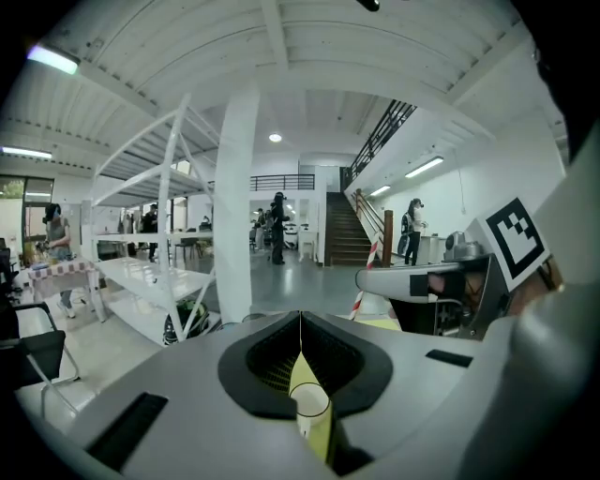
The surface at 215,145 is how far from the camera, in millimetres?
about 1103 mm
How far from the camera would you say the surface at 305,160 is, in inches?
about 249.8 in
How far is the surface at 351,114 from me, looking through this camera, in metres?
about 4.257 m
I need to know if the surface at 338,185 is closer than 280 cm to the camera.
no
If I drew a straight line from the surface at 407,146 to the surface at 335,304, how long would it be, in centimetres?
about 304.5 cm
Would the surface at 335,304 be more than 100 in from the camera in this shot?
no
